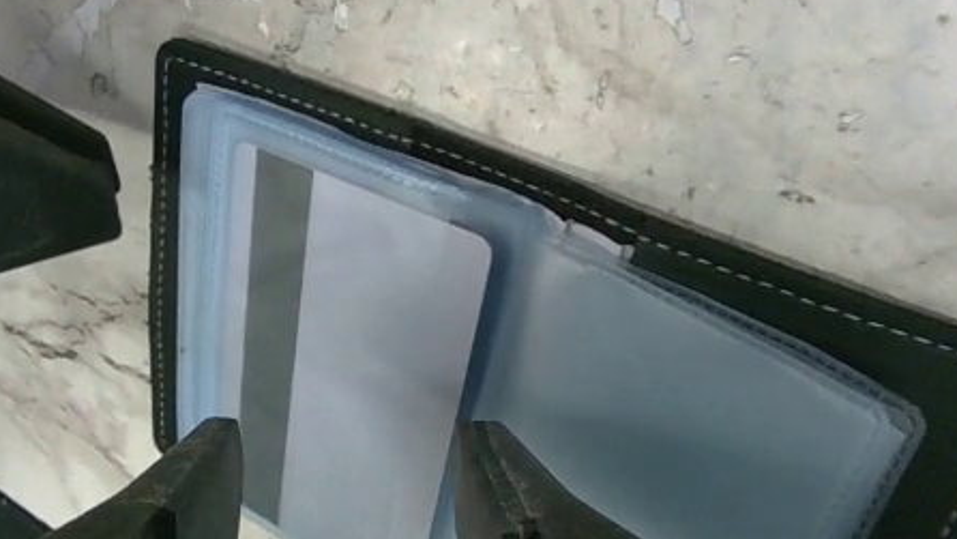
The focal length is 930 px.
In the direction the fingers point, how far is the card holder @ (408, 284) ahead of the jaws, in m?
Around 0.028 meters to go.
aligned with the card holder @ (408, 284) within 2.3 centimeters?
Yes
